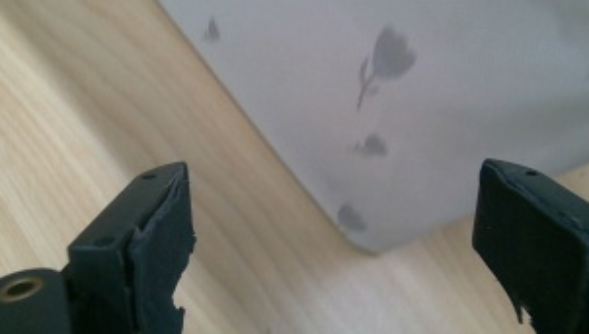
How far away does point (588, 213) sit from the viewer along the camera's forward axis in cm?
7.2

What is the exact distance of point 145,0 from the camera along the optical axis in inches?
10.65

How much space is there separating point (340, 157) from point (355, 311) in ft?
0.286

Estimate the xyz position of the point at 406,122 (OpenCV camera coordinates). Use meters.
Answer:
(0.047, -0.019, 0.175)

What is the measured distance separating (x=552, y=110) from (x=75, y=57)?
0.238 metres

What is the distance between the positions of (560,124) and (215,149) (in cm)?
17.1

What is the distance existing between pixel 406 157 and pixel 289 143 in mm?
76

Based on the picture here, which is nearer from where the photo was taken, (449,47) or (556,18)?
(556,18)

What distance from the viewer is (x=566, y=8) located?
0.121 metres

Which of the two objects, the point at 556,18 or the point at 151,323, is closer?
the point at 151,323

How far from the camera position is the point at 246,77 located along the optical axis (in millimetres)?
238

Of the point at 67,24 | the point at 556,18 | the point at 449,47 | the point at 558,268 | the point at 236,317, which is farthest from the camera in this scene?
the point at 67,24

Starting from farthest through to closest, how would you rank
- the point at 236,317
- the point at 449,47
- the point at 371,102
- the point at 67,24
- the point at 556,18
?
1. the point at 67,24
2. the point at 236,317
3. the point at 371,102
4. the point at 449,47
5. the point at 556,18

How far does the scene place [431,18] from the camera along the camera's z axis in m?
0.146

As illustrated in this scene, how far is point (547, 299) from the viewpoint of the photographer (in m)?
0.076

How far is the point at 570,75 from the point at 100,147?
0.695 ft

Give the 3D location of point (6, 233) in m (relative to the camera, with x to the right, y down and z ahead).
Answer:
(-0.132, 0.031, 0.196)

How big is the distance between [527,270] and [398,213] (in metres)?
0.129

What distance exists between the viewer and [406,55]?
160 mm

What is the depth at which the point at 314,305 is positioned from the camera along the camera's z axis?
228 mm

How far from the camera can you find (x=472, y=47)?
142mm

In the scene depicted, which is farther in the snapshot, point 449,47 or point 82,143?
point 82,143

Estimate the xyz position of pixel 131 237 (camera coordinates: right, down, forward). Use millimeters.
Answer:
(-27, 12, 70)
